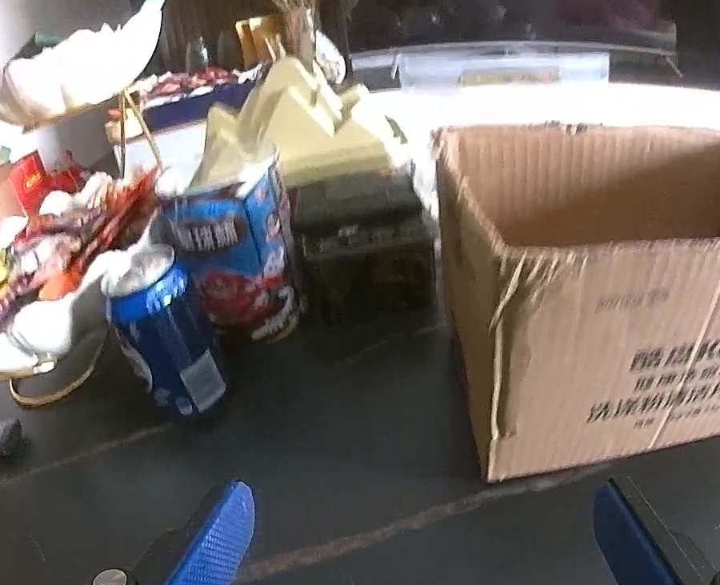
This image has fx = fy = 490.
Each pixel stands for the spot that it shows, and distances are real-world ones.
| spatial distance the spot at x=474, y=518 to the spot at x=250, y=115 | 38.4 cm |
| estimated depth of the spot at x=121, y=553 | 25.1 cm |
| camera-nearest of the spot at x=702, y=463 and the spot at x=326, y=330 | the spot at x=702, y=463 |
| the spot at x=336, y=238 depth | 37.7 cm |
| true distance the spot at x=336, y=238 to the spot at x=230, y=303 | 9.4 cm |
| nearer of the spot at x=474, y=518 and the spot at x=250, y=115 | the spot at x=474, y=518 |
